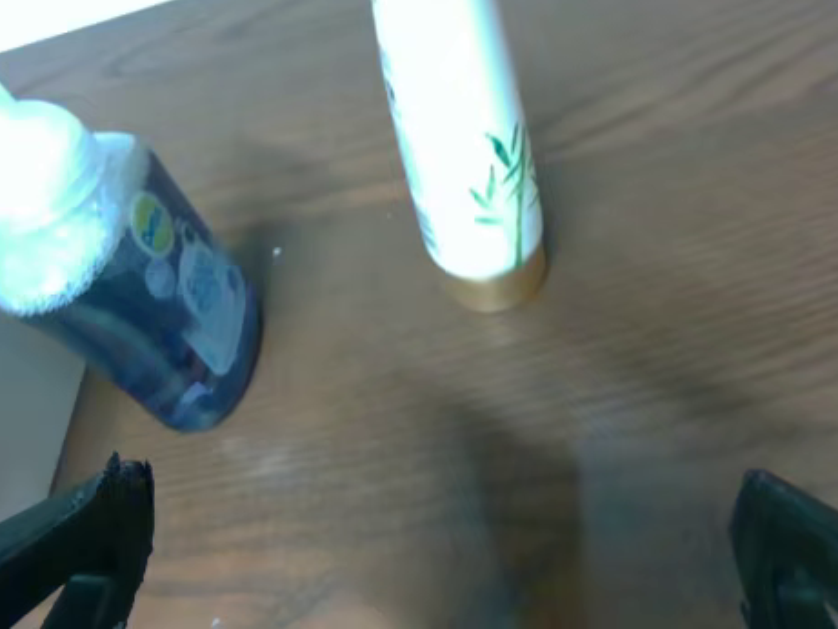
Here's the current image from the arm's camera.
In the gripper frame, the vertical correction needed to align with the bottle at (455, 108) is 5.0 centimeters up.
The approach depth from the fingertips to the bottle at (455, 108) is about 11.2 centimeters.
